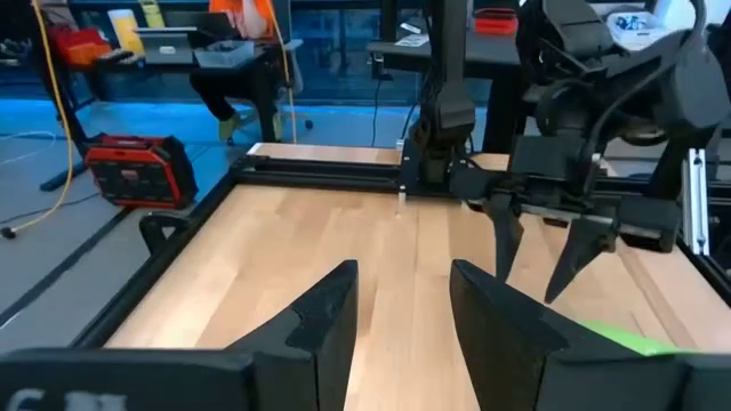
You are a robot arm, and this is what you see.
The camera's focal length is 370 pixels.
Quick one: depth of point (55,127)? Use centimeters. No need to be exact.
That's 314 cm.
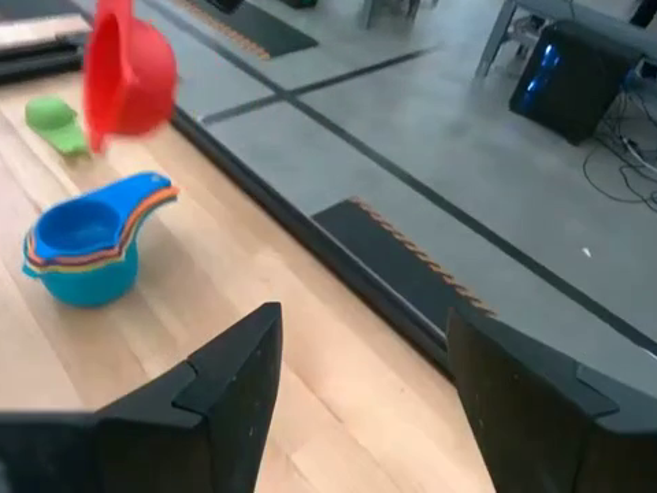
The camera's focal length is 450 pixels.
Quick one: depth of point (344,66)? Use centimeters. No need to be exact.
That's 277 cm.
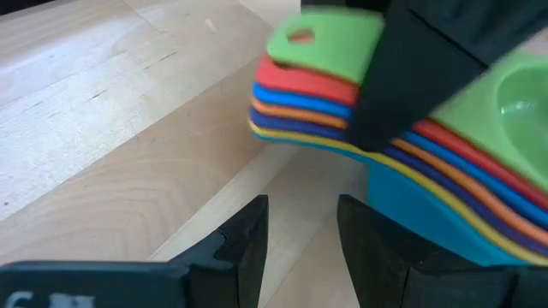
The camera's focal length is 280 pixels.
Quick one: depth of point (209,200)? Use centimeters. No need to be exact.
That's 12 cm.
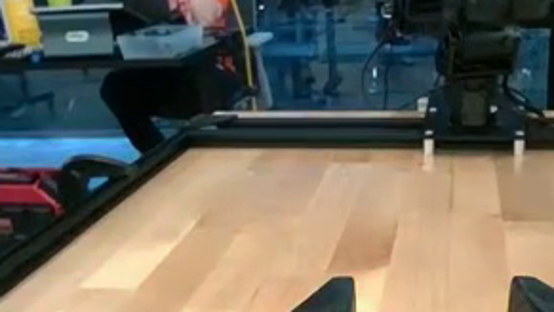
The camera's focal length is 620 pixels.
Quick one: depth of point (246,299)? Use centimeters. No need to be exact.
That's 45 cm.
